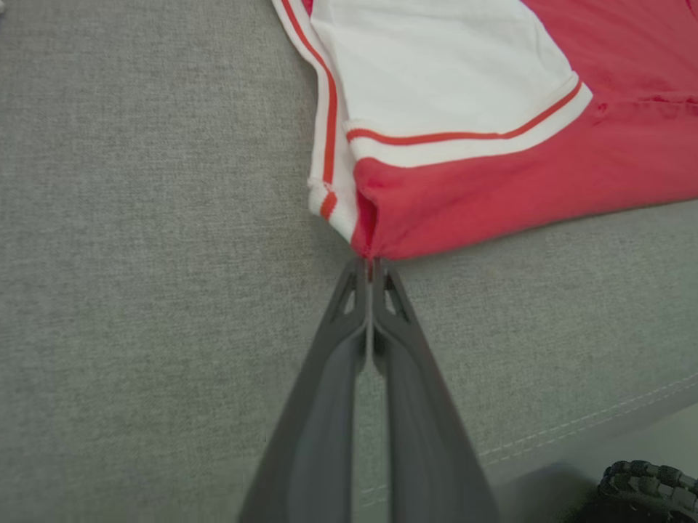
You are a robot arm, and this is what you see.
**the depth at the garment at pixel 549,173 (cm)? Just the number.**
17.3

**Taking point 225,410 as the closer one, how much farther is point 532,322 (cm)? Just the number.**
3.7

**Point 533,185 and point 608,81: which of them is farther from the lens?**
point 608,81

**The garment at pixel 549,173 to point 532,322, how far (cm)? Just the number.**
7.5

